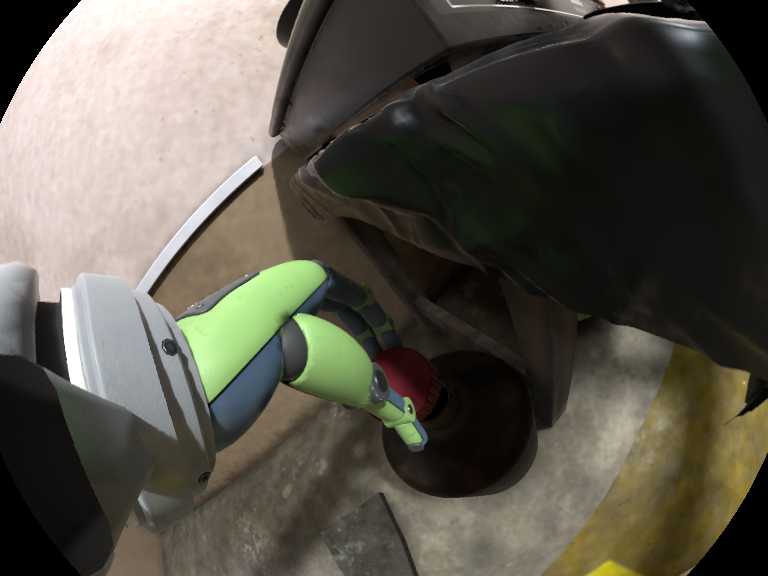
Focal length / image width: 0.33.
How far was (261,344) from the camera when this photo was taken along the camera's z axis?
0.204 feet

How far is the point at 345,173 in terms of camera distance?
91 mm

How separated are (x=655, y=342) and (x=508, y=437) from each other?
0.416 metres

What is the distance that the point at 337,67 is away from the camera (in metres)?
0.136

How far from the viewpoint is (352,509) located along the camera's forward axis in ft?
1.301

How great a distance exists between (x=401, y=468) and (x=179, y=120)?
0.670 m

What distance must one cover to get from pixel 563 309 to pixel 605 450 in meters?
0.355

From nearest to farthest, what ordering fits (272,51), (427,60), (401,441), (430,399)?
(427,60), (430,399), (401,441), (272,51)

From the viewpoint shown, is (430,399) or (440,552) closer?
(430,399)

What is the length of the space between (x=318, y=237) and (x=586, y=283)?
1.665 feet

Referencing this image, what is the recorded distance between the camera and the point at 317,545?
346 mm

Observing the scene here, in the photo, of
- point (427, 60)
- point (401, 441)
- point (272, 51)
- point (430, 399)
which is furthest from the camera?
point (272, 51)

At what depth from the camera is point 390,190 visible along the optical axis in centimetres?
9.6

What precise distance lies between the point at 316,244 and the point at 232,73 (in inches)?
16.82

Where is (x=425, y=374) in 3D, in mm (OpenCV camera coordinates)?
(29, 60, 165)

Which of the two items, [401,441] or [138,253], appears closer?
[401,441]

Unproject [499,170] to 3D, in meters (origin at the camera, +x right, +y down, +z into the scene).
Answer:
(0.033, -0.034, 0.062)

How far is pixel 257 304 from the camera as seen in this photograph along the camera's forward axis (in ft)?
0.229

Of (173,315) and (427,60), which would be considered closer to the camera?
(427,60)

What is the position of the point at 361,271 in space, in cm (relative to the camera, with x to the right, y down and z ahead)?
(-5.3, -3.9, 58.7)

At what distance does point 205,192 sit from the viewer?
0.375 metres

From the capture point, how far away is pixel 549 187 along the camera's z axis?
0.051m

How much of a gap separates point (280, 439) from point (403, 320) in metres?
0.532
